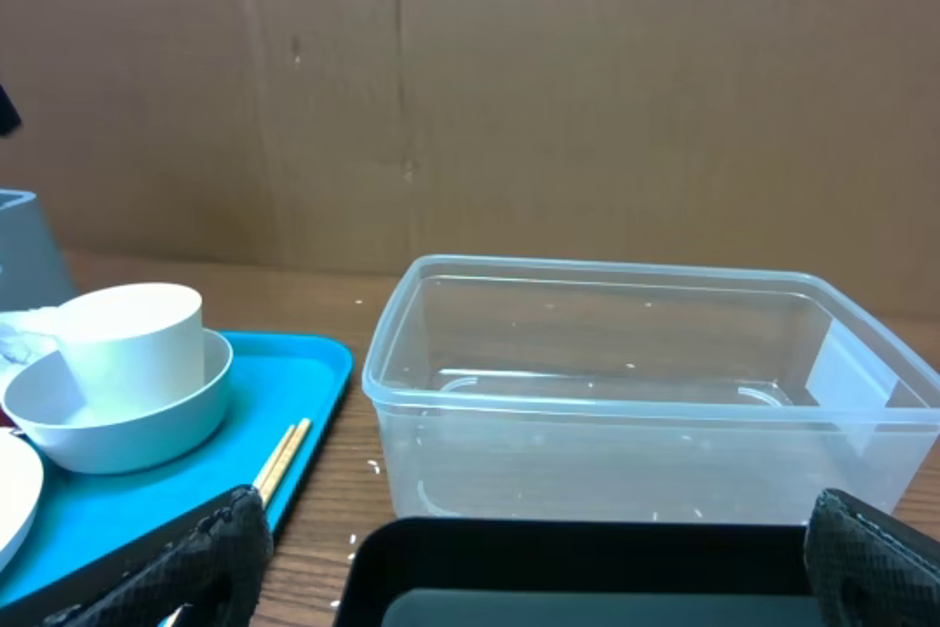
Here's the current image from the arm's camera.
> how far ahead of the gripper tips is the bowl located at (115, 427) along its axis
The gripper's remaining advance to be level with the bowl located at (115, 427) is 17.9 cm.
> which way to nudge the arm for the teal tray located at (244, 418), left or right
In this image, the teal tray located at (244, 418) sits on the gripper's left.
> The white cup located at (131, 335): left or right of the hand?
To reach the white cup located at (131, 335), the hand has to go left.
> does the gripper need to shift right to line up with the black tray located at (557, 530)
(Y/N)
Y.
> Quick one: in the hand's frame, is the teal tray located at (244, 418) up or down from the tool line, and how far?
In the gripper frame, the vertical correction needed to align with the teal tray located at (244, 418) is 15.9 cm down.
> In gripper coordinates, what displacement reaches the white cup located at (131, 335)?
In the end effector's own frame, reaching the white cup located at (131, 335) takes a move of 22.5 cm to the left, 7.0 cm down and 20.3 cm forward.
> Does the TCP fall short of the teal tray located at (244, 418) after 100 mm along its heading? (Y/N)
Y.
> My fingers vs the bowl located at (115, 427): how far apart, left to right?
Compared with the fingertips, the bowl located at (115, 427) sits off to the side by 23.1 cm to the left.
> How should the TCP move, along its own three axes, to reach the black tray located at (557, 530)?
Measured from the fingertips in the end effector's frame, the black tray located at (557, 530) lies 1.0 cm to the right, 13.6 cm down and 13.0 cm forward.
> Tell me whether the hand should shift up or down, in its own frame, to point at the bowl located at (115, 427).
For pointing at the bowl located at (115, 427), the required vertical shift in the end effector's frame is down.
